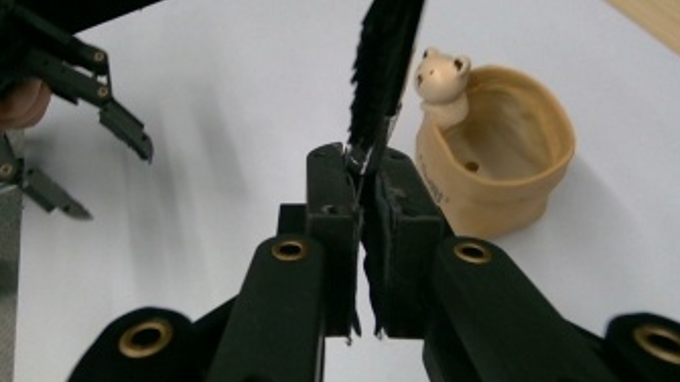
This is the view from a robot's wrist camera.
Could you tell me whether the small bear @ (443, 70) would fit into a gap 4 centimetres wide? (yes/no)
yes
How far from the camera would you say the small bear @ (443, 70) is (centimetres)?
around 21.8 centimetres
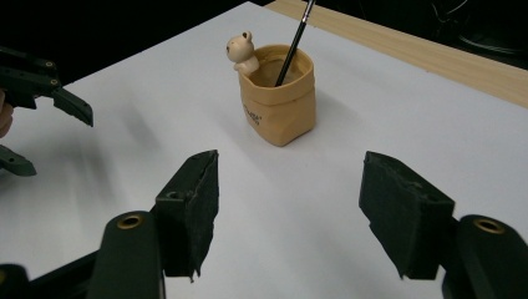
How far from the camera would you say the small bear @ (240, 47) is (centimetres)?
around 24.7 centimetres
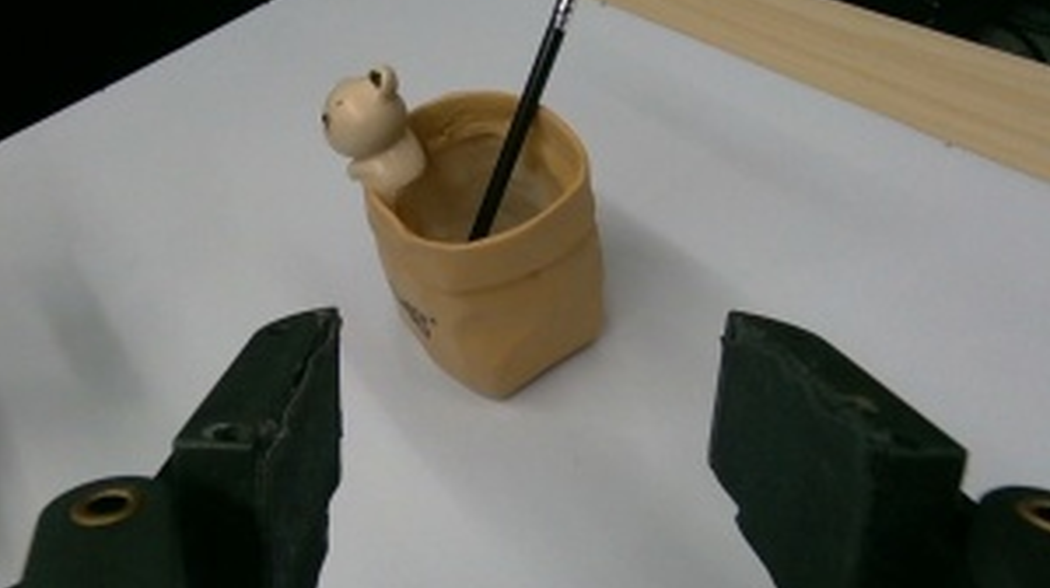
How far from the camera would you say the small bear @ (365, 113) is (centimetres)?
around 22.8 centimetres
